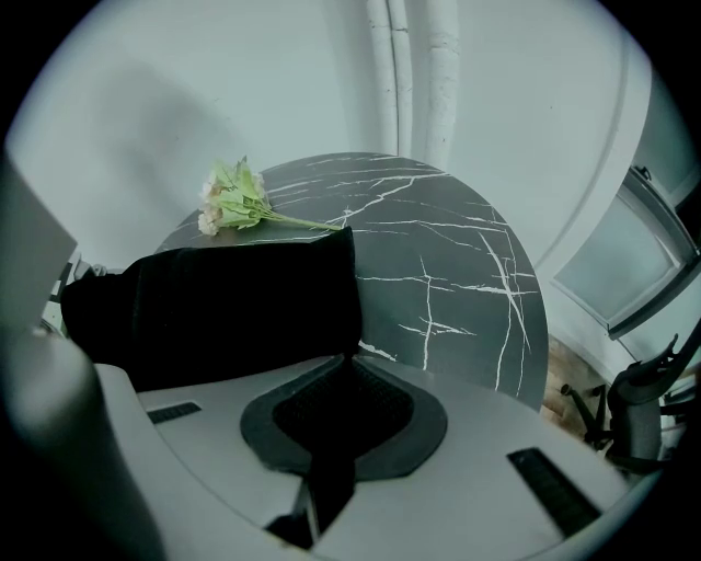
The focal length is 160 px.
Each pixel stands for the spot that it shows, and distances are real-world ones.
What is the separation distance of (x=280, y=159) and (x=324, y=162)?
0.288 m

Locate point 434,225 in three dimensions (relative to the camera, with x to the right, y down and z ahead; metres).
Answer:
(0.101, -0.063, 0.180)

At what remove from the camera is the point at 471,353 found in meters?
0.097

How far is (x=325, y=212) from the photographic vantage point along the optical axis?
228mm

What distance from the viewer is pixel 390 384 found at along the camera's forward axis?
71 mm

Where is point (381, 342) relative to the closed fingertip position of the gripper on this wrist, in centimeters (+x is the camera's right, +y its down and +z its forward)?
(3.0, -0.6, 0.8)

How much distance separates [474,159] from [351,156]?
421 millimetres

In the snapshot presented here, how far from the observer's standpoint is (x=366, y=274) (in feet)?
0.498

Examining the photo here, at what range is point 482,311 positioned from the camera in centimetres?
11.3

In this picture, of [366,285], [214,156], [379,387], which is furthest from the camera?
[214,156]

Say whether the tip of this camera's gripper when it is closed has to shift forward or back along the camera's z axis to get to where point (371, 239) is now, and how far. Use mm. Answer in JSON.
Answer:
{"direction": "forward", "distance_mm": 73}

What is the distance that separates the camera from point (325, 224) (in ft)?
0.688

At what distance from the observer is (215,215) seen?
239mm

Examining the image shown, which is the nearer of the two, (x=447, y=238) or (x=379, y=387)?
(x=379, y=387)

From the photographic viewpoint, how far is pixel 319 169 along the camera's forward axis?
0.359 metres

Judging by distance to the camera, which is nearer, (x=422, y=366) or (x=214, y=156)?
(x=422, y=366)

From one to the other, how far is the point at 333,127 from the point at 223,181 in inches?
25.72

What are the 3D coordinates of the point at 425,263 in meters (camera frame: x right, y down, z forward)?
(0.072, -0.014, 0.150)

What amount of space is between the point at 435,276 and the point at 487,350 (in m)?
0.074

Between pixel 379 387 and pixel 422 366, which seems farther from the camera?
pixel 422 366

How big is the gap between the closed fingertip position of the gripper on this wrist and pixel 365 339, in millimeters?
25

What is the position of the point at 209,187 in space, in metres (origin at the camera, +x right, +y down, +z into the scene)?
(-0.235, -0.151, 0.208)

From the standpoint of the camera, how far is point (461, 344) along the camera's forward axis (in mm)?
103

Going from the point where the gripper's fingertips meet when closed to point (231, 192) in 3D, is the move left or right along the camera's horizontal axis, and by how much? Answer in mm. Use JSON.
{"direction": "left", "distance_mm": 184}

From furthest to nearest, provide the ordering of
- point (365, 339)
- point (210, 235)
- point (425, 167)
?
point (425, 167) > point (210, 235) > point (365, 339)

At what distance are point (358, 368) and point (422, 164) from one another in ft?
1.303

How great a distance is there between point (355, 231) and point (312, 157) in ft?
1.430
